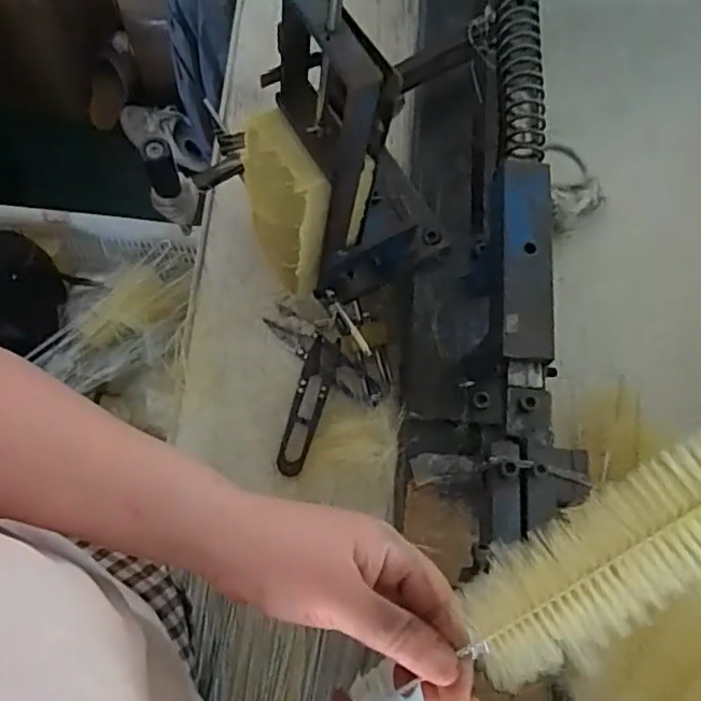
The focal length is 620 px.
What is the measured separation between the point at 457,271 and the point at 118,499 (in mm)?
306

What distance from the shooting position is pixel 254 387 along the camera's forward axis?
0.50m

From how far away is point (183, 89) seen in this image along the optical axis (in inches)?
54.30

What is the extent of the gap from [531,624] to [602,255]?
15.76 inches

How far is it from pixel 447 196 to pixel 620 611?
0.37 metres

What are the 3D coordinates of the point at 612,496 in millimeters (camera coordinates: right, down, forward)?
(97, 55, 233)

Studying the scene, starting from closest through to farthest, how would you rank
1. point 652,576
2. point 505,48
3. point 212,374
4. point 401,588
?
point 652,576 → point 401,588 → point 505,48 → point 212,374

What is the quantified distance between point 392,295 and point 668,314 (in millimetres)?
240

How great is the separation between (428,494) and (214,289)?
0.25 metres

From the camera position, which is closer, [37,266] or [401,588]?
[401,588]

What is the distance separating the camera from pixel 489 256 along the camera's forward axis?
48.0 cm

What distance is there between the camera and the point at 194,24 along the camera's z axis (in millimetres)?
1270

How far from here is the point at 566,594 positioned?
239mm

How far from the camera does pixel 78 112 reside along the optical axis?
1.49 meters

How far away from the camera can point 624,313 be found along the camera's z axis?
0.55 meters

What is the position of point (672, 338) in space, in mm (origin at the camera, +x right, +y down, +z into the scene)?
(268, -7, 539)

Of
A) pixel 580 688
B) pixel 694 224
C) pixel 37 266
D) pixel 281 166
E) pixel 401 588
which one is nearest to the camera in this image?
pixel 401 588

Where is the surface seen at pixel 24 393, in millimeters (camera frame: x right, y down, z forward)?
(-166, 22, 303)

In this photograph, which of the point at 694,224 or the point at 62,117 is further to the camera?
the point at 62,117

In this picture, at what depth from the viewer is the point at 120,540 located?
0.29 metres

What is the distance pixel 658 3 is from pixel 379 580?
0.67m

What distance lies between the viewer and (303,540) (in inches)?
10.22

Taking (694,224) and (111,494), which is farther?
(694,224)
